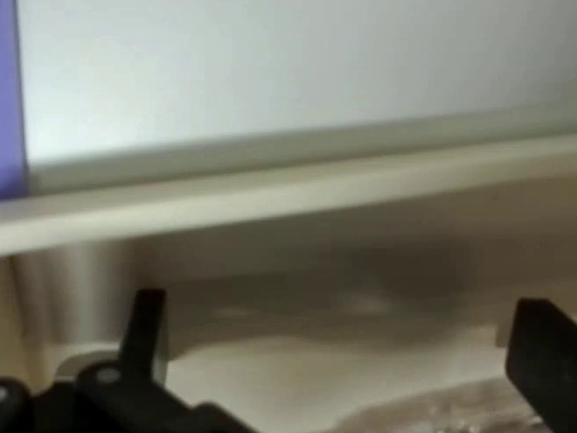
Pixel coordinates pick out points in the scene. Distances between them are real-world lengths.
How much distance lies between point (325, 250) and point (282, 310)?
0.062 ft

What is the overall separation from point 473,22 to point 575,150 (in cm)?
3.9

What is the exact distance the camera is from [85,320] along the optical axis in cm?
15.5

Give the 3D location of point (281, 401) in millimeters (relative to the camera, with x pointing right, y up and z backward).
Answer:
(-2, -50, -170)

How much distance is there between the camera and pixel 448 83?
0.157 meters

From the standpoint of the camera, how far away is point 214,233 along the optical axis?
15.6 centimetres

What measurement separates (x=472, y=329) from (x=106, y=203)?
10.1 cm

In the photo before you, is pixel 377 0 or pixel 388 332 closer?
pixel 377 0

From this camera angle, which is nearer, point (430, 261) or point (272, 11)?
point (272, 11)

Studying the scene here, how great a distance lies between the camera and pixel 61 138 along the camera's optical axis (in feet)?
0.474

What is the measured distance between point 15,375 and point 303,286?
2.90 inches

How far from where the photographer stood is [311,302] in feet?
0.541

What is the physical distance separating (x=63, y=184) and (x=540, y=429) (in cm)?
14.5

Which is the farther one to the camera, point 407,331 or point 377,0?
point 407,331

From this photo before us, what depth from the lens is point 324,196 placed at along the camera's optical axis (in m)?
0.147

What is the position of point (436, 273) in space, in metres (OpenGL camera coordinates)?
(0.038, -0.015, -0.169)

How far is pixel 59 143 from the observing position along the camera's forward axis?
0.475 ft

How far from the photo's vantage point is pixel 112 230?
0.135 m

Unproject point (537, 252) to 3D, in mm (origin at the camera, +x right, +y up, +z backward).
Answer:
(64, -9, -173)

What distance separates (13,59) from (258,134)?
58 millimetres

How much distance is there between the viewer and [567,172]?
0.160m
